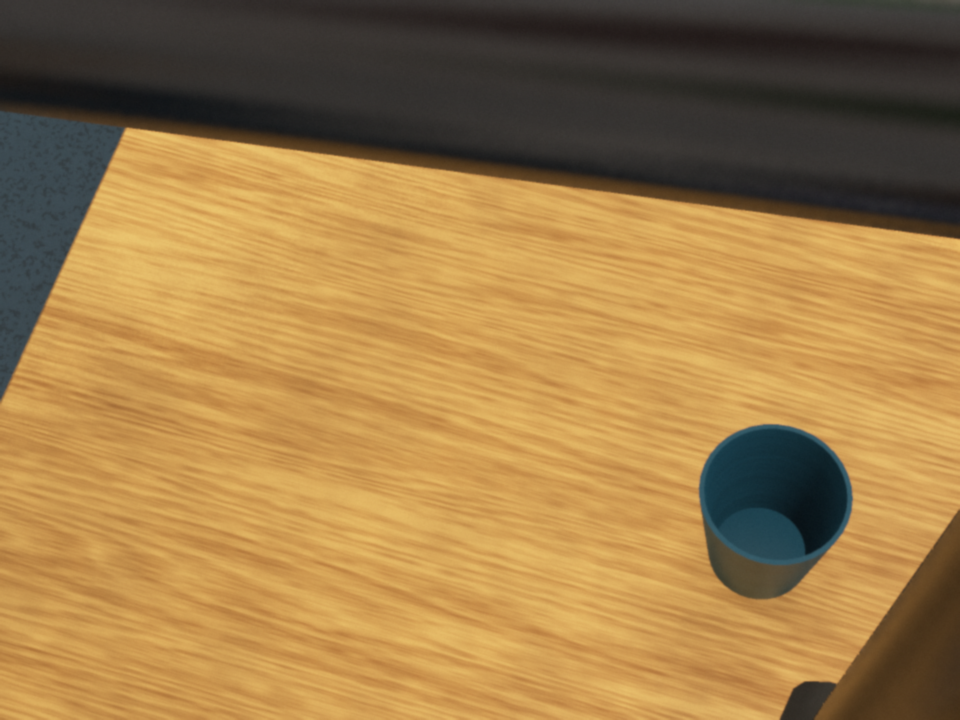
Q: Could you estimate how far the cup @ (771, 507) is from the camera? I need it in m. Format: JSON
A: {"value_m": 1.27}
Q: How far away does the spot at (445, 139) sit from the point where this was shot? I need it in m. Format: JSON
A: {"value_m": 0.58}
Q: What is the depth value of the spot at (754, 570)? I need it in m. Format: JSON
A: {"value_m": 1.19}
